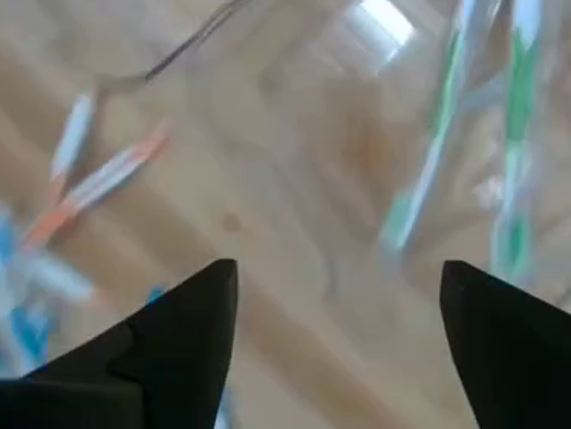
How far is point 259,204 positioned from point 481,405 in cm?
23.8

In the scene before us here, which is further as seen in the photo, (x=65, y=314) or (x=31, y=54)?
(x=65, y=314)

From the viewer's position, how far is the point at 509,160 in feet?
0.953

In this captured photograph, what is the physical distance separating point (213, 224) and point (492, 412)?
253 millimetres

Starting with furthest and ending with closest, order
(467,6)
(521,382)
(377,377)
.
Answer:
(377,377) > (467,6) > (521,382)

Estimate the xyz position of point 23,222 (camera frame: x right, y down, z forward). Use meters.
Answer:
(-0.177, 0.005, 0.339)

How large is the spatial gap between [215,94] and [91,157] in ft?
0.302

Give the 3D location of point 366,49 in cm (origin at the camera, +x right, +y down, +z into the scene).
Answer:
(4.8, -9.7, 28.8)

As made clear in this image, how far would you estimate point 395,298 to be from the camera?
31.8 centimetres

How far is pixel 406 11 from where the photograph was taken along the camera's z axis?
28.0 centimetres

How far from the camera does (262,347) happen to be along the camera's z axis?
0.337 metres

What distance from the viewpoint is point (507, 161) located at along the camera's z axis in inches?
11.45

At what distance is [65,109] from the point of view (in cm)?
32.0

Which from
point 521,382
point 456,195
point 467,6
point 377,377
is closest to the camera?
point 521,382

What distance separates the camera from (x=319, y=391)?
1.109ft

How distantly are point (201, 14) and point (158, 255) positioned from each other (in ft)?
0.509

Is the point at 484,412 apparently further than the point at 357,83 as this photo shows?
No

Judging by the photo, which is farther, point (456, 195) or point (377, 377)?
point (377, 377)

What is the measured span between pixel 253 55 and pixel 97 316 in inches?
8.09

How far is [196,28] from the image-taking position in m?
0.298

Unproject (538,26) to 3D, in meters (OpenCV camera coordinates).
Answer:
(0.142, -0.105, 0.272)

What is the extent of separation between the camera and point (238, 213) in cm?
32.0

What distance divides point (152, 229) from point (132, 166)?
0.043 m
